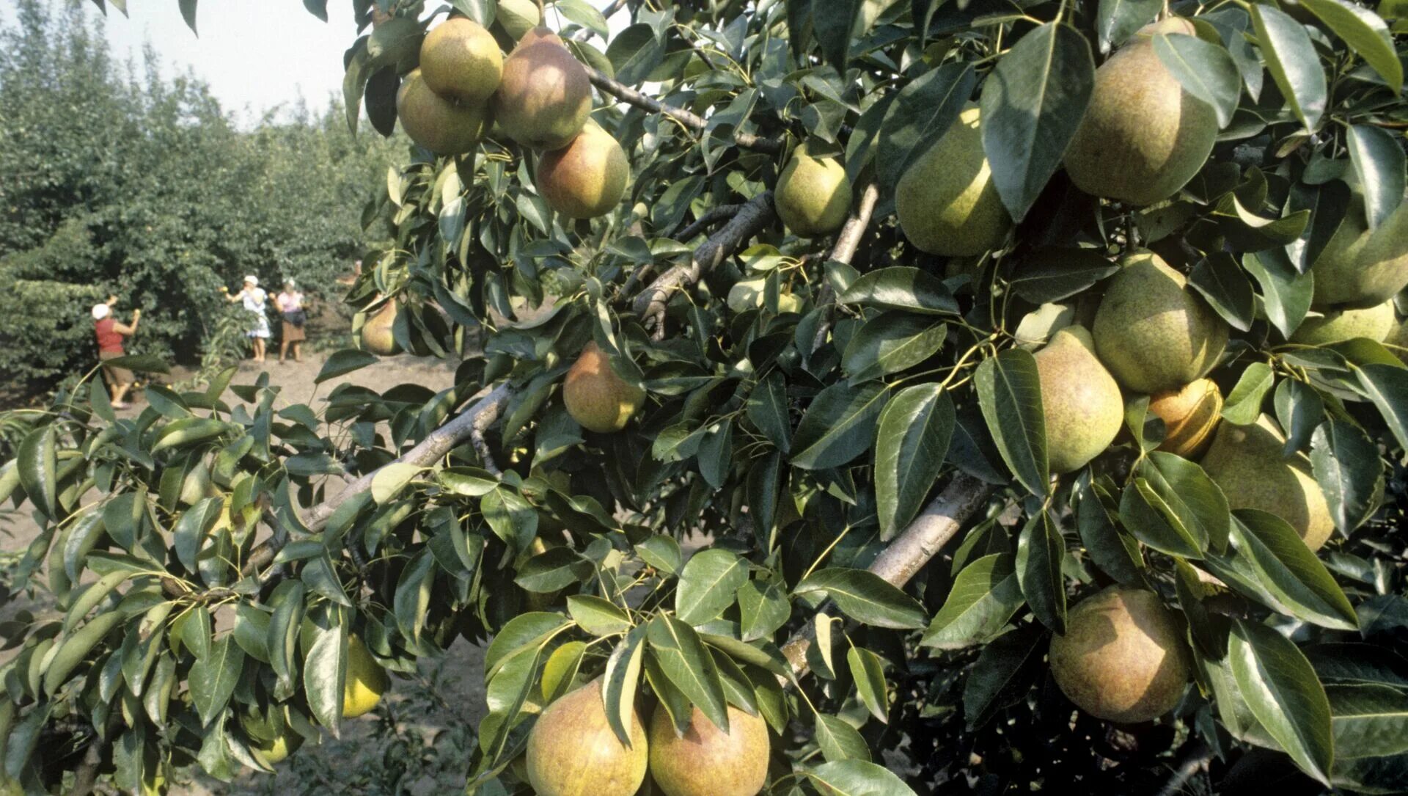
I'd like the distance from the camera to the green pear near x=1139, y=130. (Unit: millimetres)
approx. 505 millimeters
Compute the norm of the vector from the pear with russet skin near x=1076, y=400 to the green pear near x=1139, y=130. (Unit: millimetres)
approx. 149 millimeters
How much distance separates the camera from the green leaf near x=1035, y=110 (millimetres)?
approx. 463 millimeters
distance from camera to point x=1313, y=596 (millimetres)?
approx. 541 millimeters
